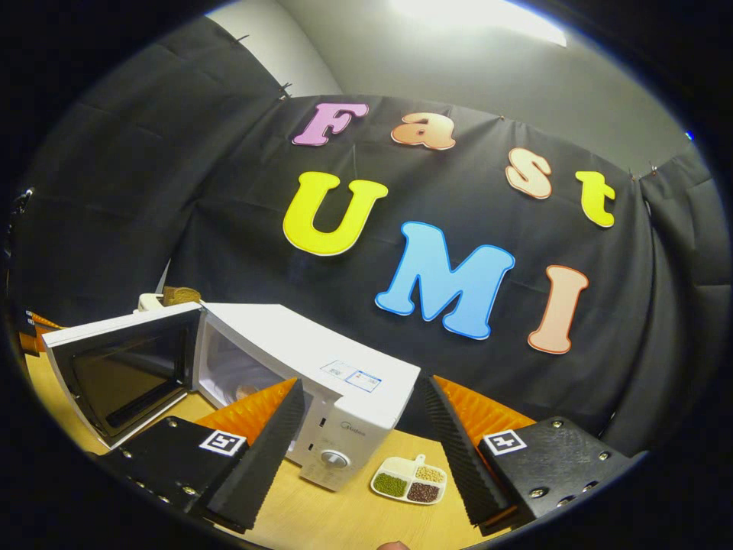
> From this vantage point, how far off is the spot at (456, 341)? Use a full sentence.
The spot at (456, 341) has a depth from the camera of 623 millimeters.
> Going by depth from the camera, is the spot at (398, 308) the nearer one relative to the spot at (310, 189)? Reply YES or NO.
YES
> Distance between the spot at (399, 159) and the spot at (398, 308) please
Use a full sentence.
The spot at (399, 159) and the spot at (398, 308) sit about 577 millimeters from each other.
